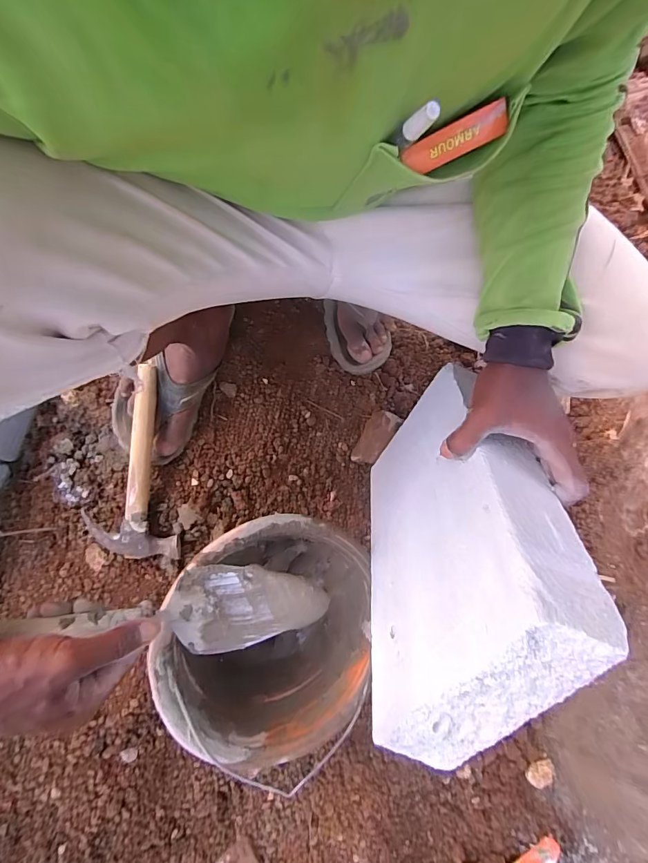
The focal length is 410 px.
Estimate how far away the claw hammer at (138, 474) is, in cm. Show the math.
Edges: (141, 364), (168, 559)
Actual size parallel to the image plane: about 25.9 cm
Apparent size = sqrt((168 - 141)^2 + (559 - 364)^2) = 197 px
Distance from the camera = focal length * actual size / apparent size = 410 * 25.9 / 197 = 53.9 cm
